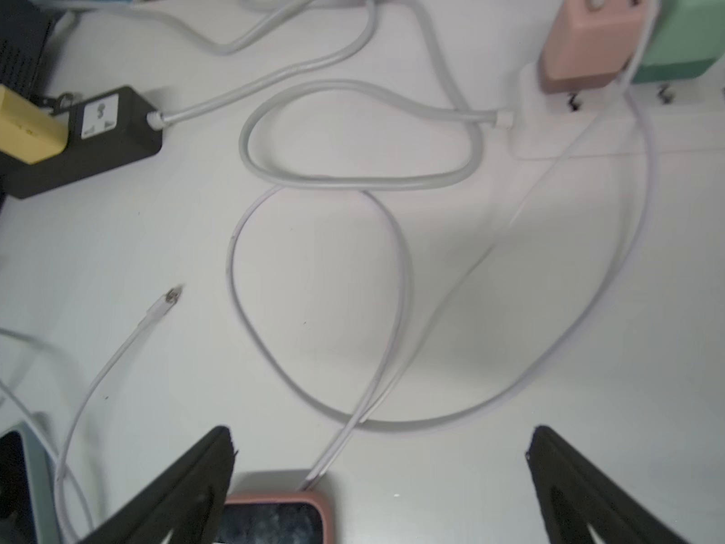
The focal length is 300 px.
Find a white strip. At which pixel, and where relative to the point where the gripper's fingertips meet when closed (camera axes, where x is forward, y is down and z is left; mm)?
(703, 117), offset (73, -135, -198)

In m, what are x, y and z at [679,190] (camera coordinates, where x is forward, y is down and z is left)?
(0.187, -0.050, -0.208)

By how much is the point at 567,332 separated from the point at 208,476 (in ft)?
0.63

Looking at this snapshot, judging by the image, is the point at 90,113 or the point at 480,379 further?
the point at 90,113

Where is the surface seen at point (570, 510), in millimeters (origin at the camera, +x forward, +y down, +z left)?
(77, 58, -54)

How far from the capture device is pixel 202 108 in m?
0.29

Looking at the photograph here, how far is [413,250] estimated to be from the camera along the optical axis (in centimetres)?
21.5

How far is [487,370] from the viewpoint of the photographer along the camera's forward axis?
0.18 m

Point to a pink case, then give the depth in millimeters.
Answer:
[276,499], 178 millimeters

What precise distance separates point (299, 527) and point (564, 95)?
29.0cm

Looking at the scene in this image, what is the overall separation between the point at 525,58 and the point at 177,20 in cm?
36.8

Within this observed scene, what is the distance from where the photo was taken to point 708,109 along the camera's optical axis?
166mm

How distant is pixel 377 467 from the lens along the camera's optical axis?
7.19 inches

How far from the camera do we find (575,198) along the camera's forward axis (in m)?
0.20

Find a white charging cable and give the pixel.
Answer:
(351,424)

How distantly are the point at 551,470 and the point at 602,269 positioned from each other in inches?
6.03

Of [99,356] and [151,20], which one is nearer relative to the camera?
[99,356]

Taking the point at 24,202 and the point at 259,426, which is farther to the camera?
the point at 24,202

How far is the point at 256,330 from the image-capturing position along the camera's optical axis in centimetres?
22.6

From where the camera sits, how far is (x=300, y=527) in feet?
0.57

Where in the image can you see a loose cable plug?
[170, 296]
